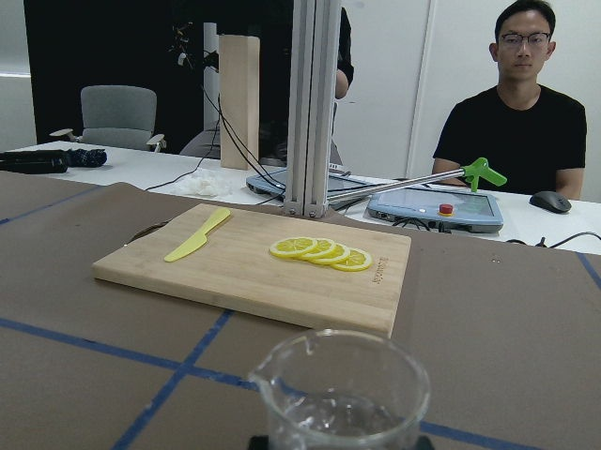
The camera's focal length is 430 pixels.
**Straight-line distance, the point at x=83, y=232 to the point at x=379, y=222 (inches)? Reply in plain English.**
It comes to 24.0 inches.

**So which is further, the point at x=584, y=360 or the point at x=9, y=381? Reply in plain English.**
The point at x=584, y=360 is further away.

**I want to know how far the point at x=398, y=72 is from the camera. Report lengths in inches. Reply in plain English.**
Approximately 93.7 inches.

**In this image, which is closer: the point at x=483, y=62 or the point at x=83, y=232? Reply in plain English.**
The point at x=83, y=232 is the nearer one.

**Based on this photo, what's the distance between the point at x=483, y=62 and the point at x=9, y=381 (inches)? Reply in plain English.**
Best guess: 97.1 inches.

